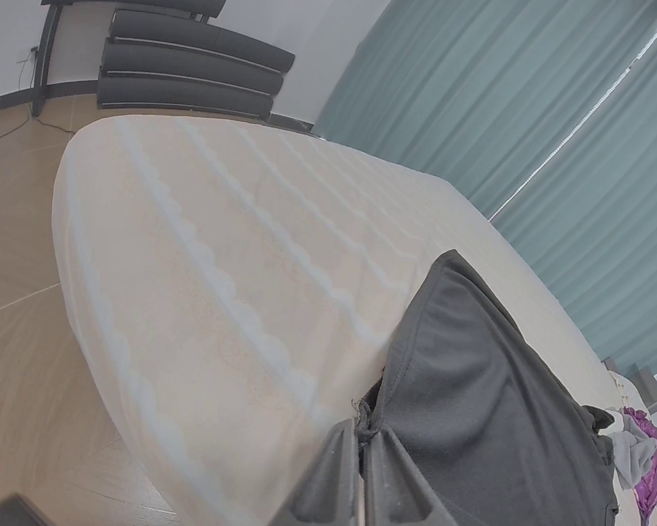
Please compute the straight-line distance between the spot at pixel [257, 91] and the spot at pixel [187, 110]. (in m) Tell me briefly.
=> The distance from the spot at pixel [257, 91] to the spot at pixel [187, 110] is 0.50 metres.
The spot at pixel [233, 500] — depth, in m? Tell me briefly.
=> The distance from the camera to the spot at pixel [233, 500] is 0.09 metres.
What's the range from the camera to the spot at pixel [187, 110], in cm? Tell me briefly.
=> The camera sees the spot at pixel [187, 110] at a depth of 138 centimetres.
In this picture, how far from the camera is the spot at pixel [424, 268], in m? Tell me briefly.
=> The camera sees the spot at pixel [424, 268] at a depth of 0.32 metres.
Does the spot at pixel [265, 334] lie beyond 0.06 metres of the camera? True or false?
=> True.
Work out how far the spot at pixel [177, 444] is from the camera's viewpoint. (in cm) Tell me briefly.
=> Along the camera's viewing axis, the spot at pixel [177, 444] is 10 centimetres out.
